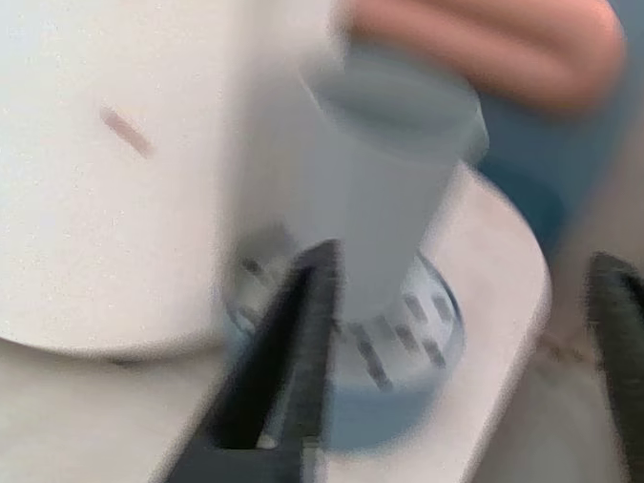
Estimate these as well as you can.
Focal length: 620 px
Prompt: What is the depth value of the cup at (379, 183)?
A. 385 mm B. 563 mm C. 181 mm D. 264 mm
Response: D

Prompt: Depth-wise, the spot at pixel (545, 117) or the spot at pixel (450, 111): which comes first?
A. the spot at pixel (450, 111) B. the spot at pixel (545, 117)
Response: A

Prompt: Where along the depth axis is the spot at pixel (397, 305), counting from the camera?
A. 163 mm B. 336 mm
Response: B

Prompt: Farther one, the spot at pixel (599, 17) or the spot at pixel (80, 397)?
A. the spot at pixel (80, 397) B. the spot at pixel (599, 17)
Response: B

Prompt: Distance of the spot at pixel (297, 132) from the lens?
A. 298 mm B. 137 mm C. 203 mm D. 440 mm
Response: A

Prompt: I need to know: is the spot at pixel (200, 180) over 600 mm from the camera?
A. No B. Yes
Response: A

Prompt: In three-dimensional space, how far apart are the spot at pixel (545, 117) and the cup at (379, 183)?
A. 2696 mm B. 1684 mm C. 1052 mm D. 657 mm
Response: C

